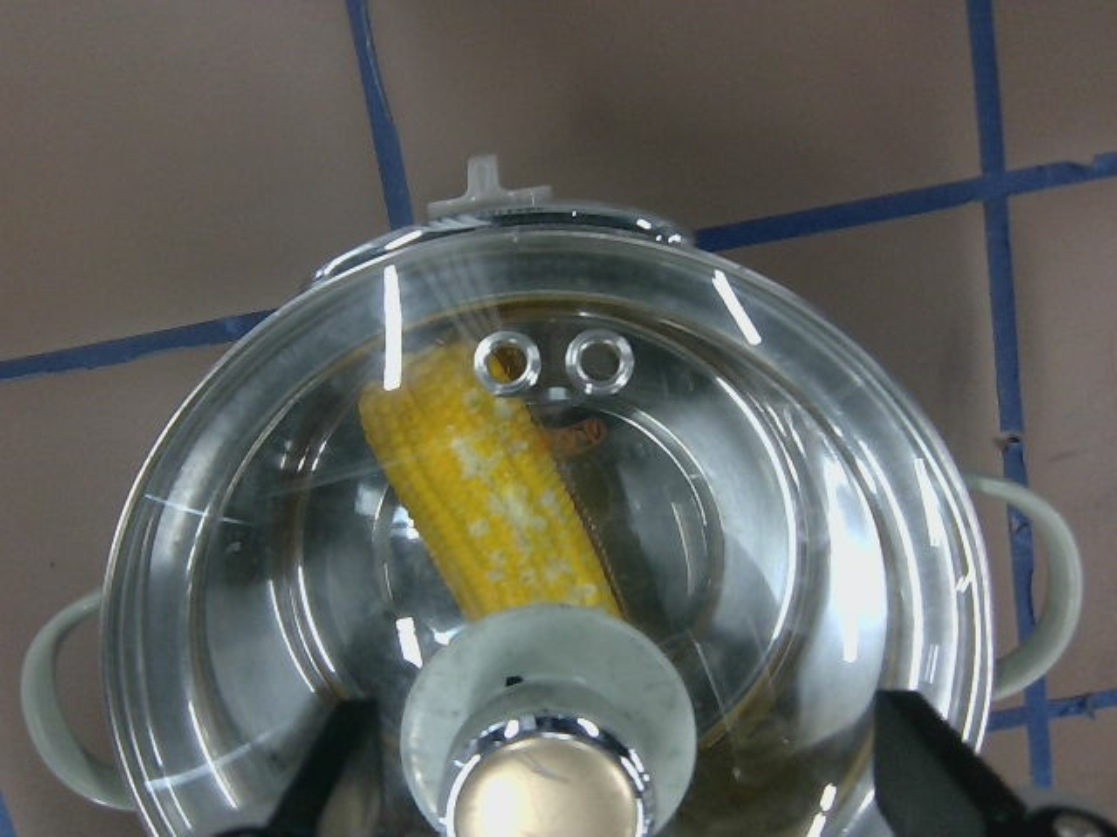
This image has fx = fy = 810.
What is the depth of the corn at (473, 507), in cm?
26.6
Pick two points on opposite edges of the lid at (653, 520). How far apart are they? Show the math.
True span ≈ 22.8 cm
Endpoints: (123, 519), (974, 522)
Span in pixels = √((974 - 123)² + (522 - 519)²) = 851 px
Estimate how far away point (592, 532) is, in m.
0.291
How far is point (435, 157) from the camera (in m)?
0.326
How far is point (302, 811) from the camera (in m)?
0.110
